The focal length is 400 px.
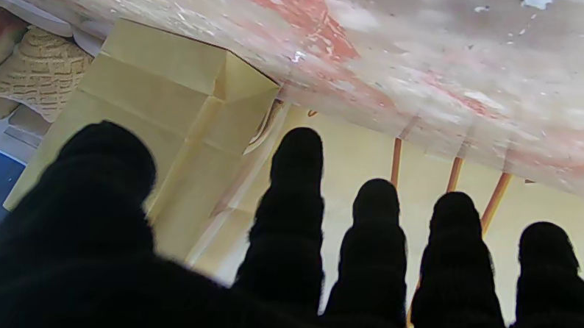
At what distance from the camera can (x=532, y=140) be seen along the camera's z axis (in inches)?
11.03

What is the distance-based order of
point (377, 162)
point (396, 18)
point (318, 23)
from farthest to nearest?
point (377, 162)
point (318, 23)
point (396, 18)

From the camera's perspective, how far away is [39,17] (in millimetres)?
915

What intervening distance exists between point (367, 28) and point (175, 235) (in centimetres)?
37.7

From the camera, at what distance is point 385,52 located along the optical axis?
23.8 cm

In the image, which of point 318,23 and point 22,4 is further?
point 22,4

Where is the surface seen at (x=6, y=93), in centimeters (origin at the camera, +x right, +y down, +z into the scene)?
(-61.7, -16.0, 96.5)

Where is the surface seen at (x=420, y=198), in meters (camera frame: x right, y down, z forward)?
(0.182, 0.049, 0.551)

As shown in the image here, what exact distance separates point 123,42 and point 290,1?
14.63 inches

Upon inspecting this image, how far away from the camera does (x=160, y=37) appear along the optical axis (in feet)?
1.63

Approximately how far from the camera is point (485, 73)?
0.663 ft

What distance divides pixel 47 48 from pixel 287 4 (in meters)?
0.96

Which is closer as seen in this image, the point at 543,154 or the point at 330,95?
the point at 543,154

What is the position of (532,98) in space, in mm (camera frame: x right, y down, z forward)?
(134, -36, 205)

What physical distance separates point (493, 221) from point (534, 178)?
0.09 meters

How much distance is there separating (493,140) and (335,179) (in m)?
0.34

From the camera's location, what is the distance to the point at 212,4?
29.9 centimetres

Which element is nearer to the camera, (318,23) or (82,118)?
(318,23)

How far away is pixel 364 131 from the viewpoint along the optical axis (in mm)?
637

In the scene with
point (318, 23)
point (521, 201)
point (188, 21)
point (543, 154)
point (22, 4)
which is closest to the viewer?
point (318, 23)

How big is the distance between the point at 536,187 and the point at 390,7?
1.276 ft

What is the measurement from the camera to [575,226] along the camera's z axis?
1.382ft

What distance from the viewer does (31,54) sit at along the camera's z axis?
0.99m
